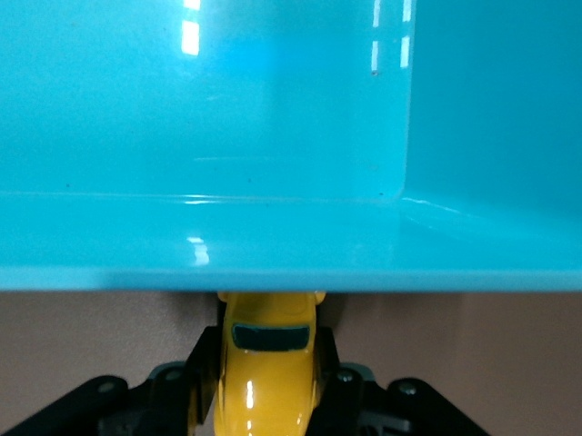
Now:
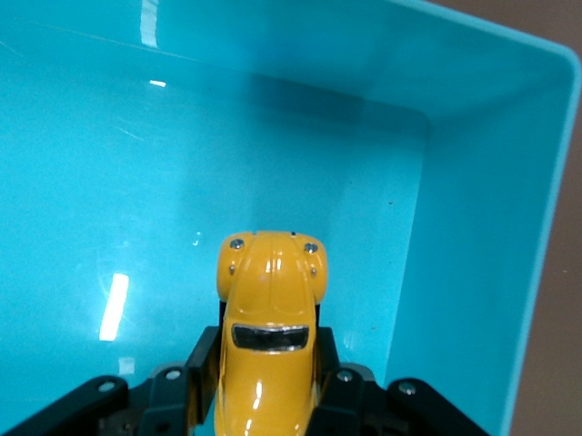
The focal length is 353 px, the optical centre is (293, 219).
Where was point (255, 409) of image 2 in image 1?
moved
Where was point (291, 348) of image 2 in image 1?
moved
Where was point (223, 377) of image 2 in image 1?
moved
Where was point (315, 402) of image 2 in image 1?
moved
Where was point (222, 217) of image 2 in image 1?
out of view
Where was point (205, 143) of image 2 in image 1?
out of view
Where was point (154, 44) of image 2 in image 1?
out of view
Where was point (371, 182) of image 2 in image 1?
out of view
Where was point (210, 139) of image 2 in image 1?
out of view
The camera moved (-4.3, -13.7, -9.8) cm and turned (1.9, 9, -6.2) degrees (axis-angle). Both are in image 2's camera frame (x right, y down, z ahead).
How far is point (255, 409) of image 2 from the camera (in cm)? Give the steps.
Match in image 1: it moved, so can't triangulate
Depth ≈ 12.3 cm
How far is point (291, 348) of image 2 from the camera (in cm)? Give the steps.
Match in image 1: it moved, so can't triangulate
Depth ≈ 13.1 cm
